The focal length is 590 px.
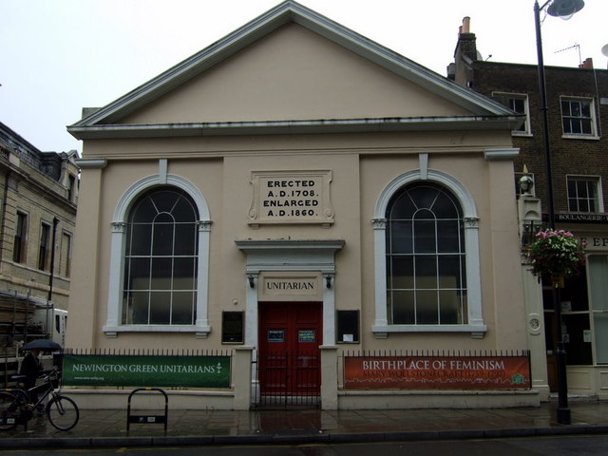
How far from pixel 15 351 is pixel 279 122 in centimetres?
1206

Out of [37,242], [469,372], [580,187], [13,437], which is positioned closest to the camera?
[13,437]

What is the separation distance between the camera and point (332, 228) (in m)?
15.0

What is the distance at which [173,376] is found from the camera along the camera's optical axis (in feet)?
44.7

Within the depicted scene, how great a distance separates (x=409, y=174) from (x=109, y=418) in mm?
9290

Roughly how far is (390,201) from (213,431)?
296 inches

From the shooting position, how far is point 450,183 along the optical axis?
15.2 meters

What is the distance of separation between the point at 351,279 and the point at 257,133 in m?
4.56

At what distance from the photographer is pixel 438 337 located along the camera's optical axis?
14.5 meters

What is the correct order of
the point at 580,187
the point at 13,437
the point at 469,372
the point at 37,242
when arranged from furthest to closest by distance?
the point at 37,242
the point at 580,187
the point at 469,372
the point at 13,437

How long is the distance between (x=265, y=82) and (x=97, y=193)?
5.40m

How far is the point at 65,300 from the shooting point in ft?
114

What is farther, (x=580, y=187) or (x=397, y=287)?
(x=580, y=187)

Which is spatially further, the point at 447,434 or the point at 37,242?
the point at 37,242

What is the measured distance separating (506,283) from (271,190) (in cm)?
639

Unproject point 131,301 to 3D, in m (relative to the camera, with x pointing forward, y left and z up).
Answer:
(15.43, 4.54, -1.94)

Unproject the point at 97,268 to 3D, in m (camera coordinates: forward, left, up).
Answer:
(15.30, 5.40, -1.06)

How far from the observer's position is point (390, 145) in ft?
50.3

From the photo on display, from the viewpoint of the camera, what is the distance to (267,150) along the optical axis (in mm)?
15492

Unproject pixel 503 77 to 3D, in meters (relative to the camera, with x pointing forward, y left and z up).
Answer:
(22.20, -7.58, 5.71)

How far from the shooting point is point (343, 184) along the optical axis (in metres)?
15.2

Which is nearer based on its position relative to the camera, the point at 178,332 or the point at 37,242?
the point at 178,332

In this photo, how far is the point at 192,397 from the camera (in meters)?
13.8
